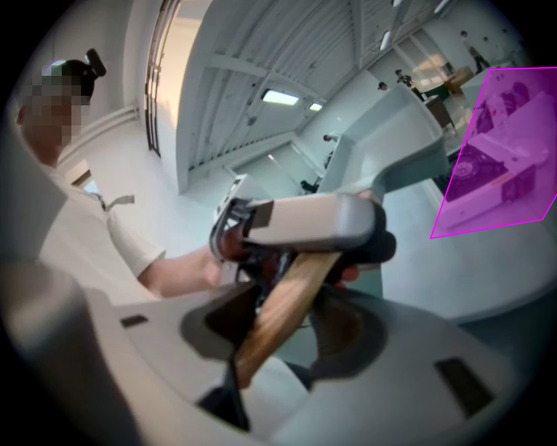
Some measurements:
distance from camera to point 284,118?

approx. 351 centimeters

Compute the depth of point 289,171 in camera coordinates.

approx. 442 centimeters

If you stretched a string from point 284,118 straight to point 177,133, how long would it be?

approx. 350 centimeters

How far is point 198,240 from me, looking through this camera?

approx. 194 centimeters

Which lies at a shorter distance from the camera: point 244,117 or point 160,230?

point 160,230

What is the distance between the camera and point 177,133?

approx. 105 centimeters

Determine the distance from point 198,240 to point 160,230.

approx. 64 centimeters

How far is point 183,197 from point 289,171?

approx. 341 centimeters

